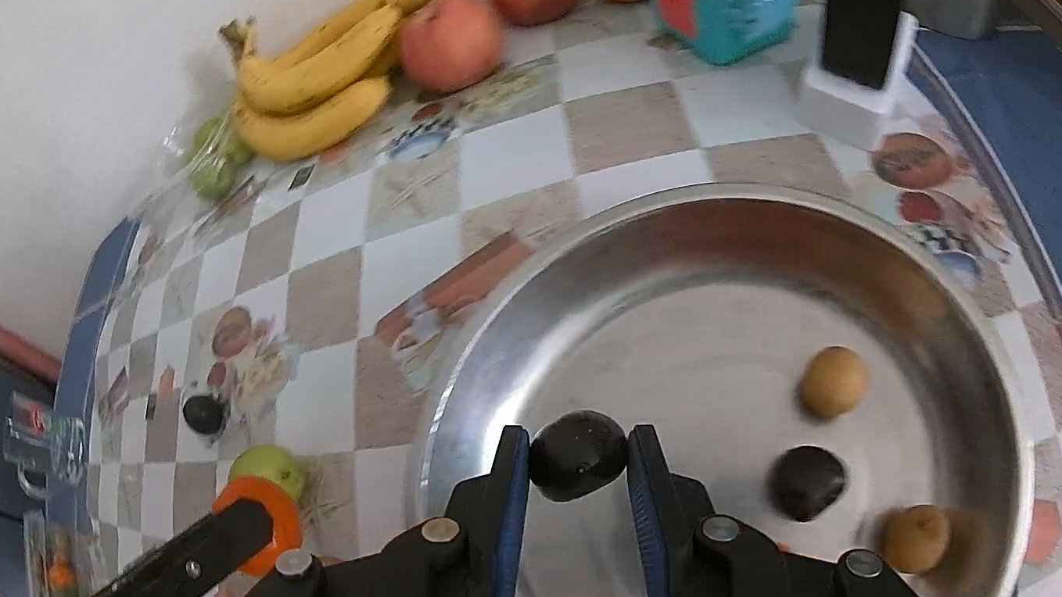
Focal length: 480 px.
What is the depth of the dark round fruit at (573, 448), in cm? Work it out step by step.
Physical size ≈ 2.1 cm
Edge pixels: (558, 419), (595, 491)
Size in pixels = √((595 − 558)² + (491 − 419)²) = 81 px
Distance = focal length × physical size ÷ size in pixels = 480 × 2.1 ÷ 81 = 12.4 cm
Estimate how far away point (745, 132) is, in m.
0.23
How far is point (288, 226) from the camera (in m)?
0.30
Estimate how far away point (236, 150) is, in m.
0.35
